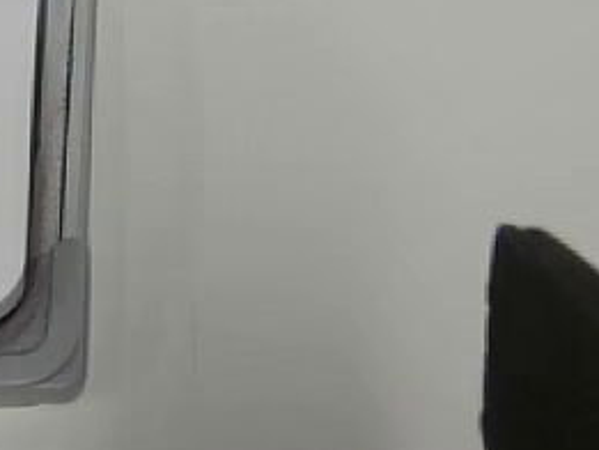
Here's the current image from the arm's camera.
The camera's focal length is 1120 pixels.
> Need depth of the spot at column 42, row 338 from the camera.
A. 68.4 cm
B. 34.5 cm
B. 34.5 cm
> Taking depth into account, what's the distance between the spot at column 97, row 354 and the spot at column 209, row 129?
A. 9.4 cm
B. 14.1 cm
A. 9.4 cm
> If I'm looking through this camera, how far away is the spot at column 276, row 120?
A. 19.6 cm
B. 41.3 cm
B. 41.3 cm
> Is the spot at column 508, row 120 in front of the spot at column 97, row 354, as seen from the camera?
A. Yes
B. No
B. No
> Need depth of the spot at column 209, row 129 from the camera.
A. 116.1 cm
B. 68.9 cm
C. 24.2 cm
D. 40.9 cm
D. 40.9 cm
